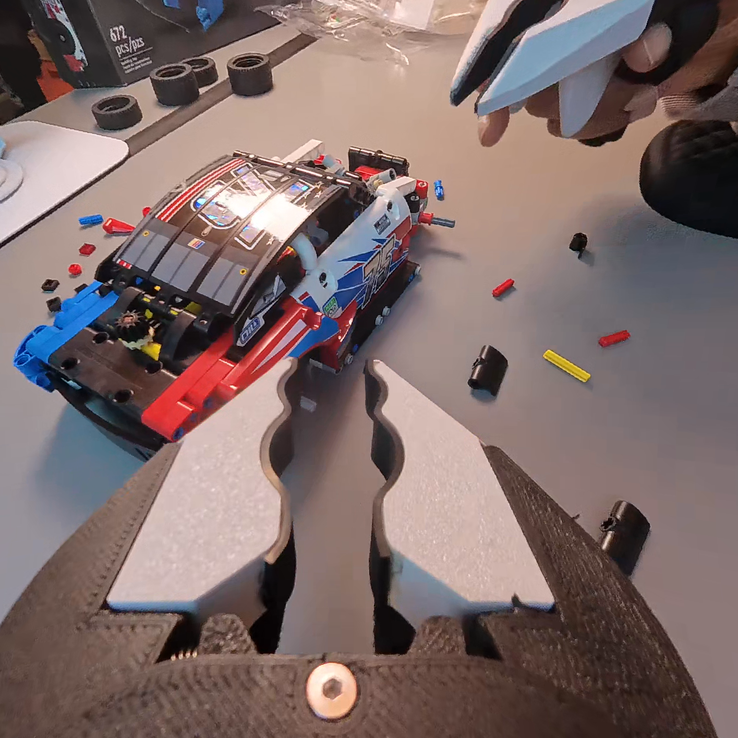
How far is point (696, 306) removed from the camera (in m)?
0.249

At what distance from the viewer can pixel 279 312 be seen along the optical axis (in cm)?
18.3

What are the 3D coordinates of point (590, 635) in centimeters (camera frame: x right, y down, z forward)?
(3.1, 3.8, 6.0)

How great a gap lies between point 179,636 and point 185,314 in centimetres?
13.6

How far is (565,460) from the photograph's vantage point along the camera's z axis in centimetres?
19.0

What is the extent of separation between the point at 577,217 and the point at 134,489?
315mm

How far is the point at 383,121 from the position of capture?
0.396m

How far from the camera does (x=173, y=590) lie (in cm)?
6.0

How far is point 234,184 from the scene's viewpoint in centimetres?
20.0

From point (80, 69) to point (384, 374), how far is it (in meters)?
0.557

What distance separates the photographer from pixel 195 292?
0.170 m

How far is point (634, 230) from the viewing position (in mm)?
292

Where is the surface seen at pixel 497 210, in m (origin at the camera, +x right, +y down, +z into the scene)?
(0.086, -0.107, 0.309)

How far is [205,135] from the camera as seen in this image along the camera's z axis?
390 millimetres

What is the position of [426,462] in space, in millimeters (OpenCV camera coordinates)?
(12, 20, 90)
